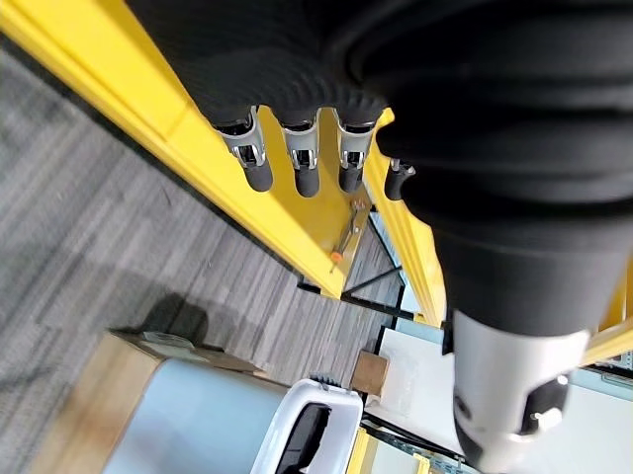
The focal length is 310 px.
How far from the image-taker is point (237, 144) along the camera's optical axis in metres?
0.139

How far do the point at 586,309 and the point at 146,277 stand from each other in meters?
0.754

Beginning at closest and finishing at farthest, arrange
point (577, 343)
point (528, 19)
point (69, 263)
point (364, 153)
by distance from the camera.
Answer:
point (528, 19)
point (577, 343)
point (364, 153)
point (69, 263)

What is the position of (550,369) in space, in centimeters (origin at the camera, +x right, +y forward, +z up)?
(4.7, 6.4, -2.4)

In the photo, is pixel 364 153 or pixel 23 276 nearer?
pixel 364 153

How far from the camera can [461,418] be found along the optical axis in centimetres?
8.2

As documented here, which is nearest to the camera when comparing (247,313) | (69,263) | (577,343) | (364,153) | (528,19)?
(528,19)

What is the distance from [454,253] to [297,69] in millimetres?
55

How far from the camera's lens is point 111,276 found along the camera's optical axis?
2.019 feet

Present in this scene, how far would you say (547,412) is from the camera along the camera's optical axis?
0.069 m

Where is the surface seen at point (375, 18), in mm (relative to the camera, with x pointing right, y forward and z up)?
(9, 51, 39)

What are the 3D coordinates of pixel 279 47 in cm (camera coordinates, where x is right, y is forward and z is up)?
(-0.9, 6.7, 4.5)

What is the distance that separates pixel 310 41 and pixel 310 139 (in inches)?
3.58

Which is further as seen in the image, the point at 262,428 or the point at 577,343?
the point at 262,428

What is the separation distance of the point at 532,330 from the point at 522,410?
22mm

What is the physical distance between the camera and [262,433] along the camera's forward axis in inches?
15.51

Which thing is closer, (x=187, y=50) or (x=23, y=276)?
(x=187, y=50)

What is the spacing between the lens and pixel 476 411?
0.076 metres

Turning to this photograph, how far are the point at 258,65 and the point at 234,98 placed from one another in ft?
0.055

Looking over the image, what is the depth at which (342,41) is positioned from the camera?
0.057m

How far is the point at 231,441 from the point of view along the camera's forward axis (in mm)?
405

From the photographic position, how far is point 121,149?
61.0 centimetres

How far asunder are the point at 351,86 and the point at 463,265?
0.159 ft
